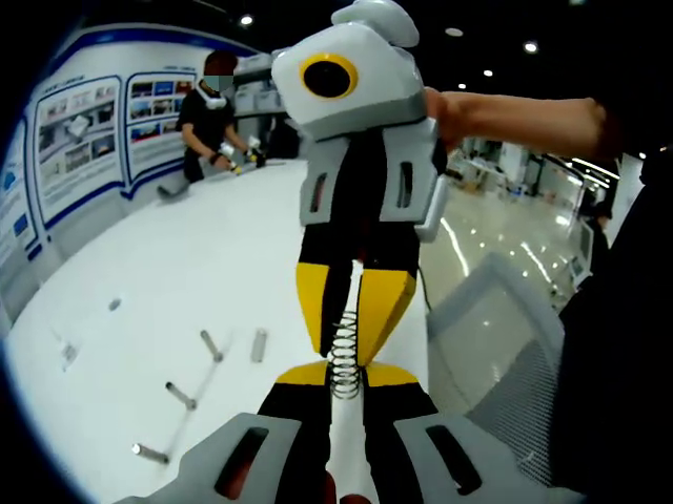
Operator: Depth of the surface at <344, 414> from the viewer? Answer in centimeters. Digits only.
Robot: 21.3
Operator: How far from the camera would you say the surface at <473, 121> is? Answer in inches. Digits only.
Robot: 5.7
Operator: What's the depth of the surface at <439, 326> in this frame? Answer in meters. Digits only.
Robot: 0.331
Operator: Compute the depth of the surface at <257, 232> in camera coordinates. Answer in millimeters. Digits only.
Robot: 567
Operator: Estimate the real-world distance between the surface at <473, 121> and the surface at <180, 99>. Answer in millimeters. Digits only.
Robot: 2736
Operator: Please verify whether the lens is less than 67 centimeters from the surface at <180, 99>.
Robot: No.
